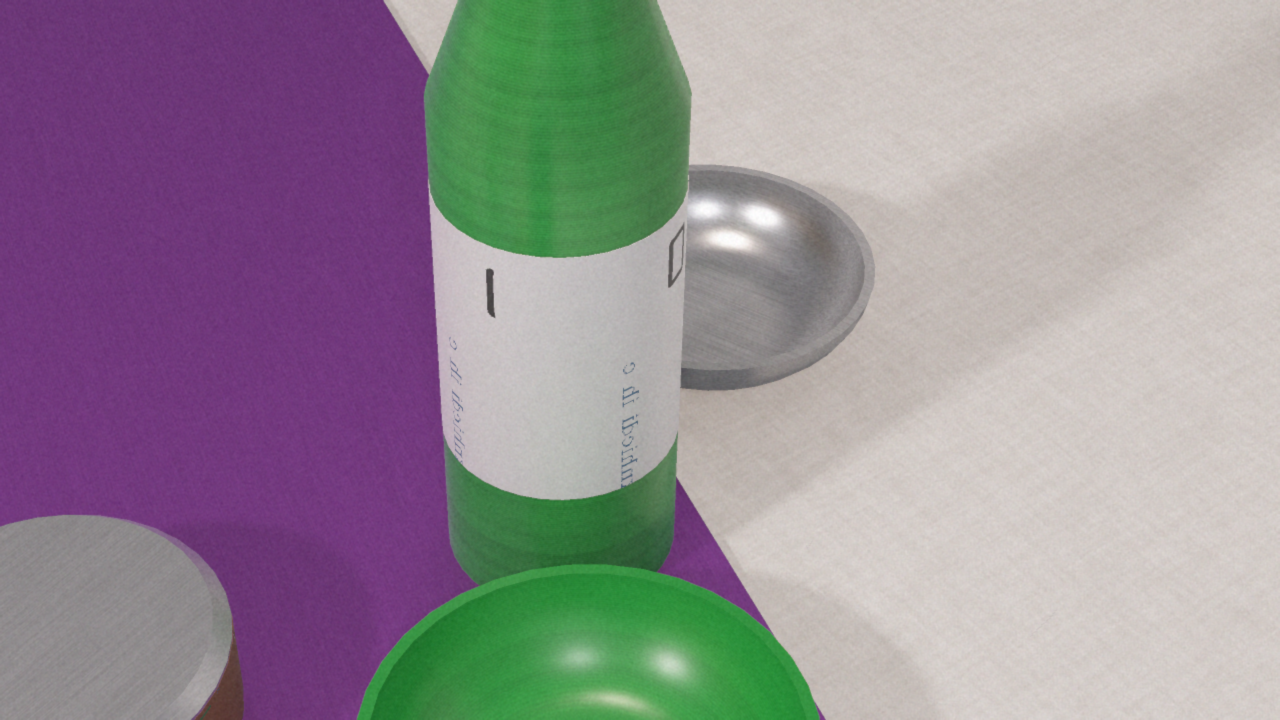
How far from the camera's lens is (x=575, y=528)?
53.1cm

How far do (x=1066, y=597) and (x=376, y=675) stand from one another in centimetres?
18.4

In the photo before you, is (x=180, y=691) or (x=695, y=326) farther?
(x=695, y=326)

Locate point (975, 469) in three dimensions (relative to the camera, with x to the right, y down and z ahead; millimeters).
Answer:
(93, 30, 596)

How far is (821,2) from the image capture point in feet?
2.55

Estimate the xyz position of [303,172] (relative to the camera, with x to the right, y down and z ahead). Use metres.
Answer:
(-0.108, -0.060, 0.690)

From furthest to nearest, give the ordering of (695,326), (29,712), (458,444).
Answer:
(695,326) → (458,444) → (29,712)

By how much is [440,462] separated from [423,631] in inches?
3.60

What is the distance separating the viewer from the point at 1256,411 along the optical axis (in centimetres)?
61.6

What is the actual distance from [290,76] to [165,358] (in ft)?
0.48

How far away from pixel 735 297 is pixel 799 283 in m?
0.02

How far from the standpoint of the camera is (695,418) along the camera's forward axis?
24.00 inches

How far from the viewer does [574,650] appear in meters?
0.53

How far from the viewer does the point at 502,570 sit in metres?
0.55

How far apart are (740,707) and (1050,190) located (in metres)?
0.26

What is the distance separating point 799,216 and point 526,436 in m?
0.17

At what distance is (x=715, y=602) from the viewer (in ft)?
1.69

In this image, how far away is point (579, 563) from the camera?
21.23 inches

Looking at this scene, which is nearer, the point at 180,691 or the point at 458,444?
the point at 180,691

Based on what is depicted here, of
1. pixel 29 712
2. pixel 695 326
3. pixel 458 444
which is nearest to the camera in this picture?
pixel 29 712

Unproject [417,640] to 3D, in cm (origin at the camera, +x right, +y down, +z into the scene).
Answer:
(-5.2, 6.6, 50.5)

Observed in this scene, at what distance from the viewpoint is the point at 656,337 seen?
0.50m
